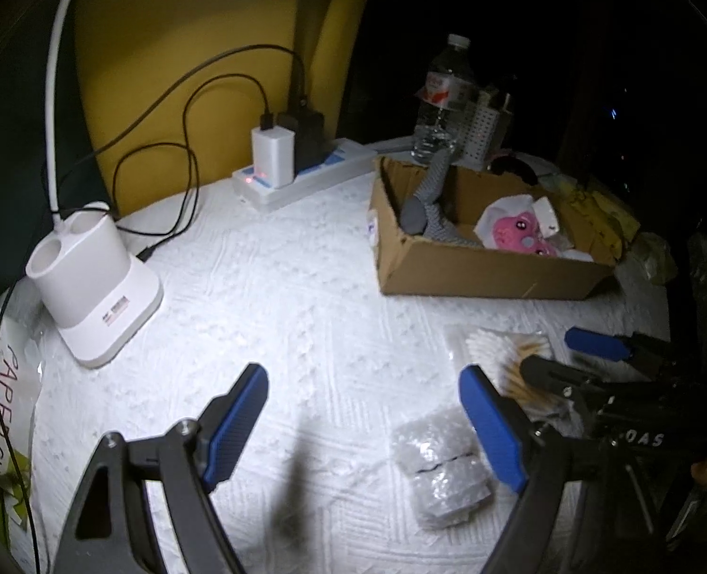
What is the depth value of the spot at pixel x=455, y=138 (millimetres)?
401 mm or so.
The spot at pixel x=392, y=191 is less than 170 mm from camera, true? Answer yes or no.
no
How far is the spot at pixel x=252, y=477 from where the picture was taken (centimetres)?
Depth: 13.2 cm.
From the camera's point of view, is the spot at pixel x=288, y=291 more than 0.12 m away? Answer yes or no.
yes
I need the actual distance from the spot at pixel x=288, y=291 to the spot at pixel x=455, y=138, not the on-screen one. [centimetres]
Roughly 36.5 cm.
